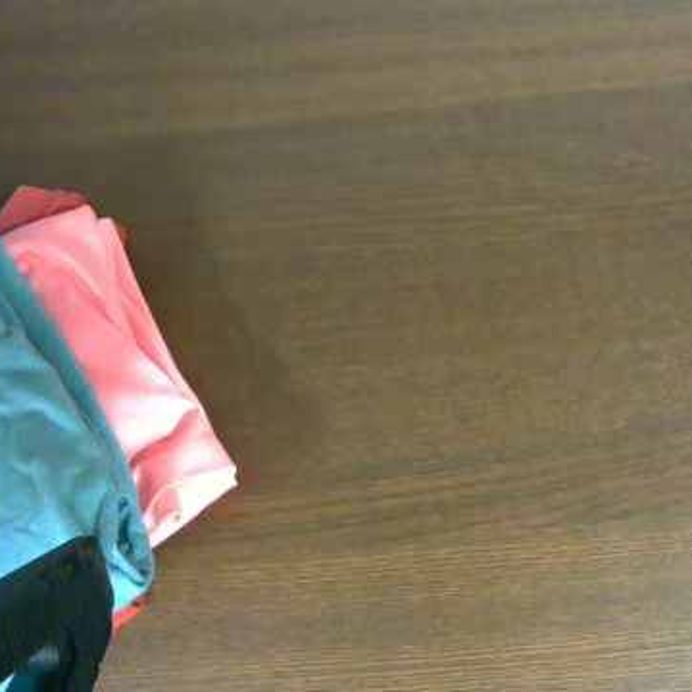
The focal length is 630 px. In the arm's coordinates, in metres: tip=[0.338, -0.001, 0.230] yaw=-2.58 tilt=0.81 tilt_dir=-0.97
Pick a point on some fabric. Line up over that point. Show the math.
Fabric: pixel (64, 248)
Going straight down, the gripper lands at: (433, 577)
Error right in the picture ~ -0.185 m
Error up in the picture ~ 0.153 m
Picture right, in the arm's axes = (cos(yaw), sin(yaw)) = (cos(-2.58), sin(-2.58)) = (-0.846, -0.533)
Picture up, in the arm's axes = (-sin(yaw), cos(yaw)) = (0.533, -0.846)
Move = error right * picture right + error up * picture up = -0.185 * (-0.846, -0.533) + 0.153 * (0.533, -0.846) = (0.238, -0.031) m
Goal = tip + move = (0.338, -0.001) + (0.238, -0.031) = (0.576, -0.032) m
Distance to move = sqrt(0.238**2 + (-0.031)**2) = 0.240 m
Lined up to begin with (within 0.02 m)? 0.240 >= 0.02, so no
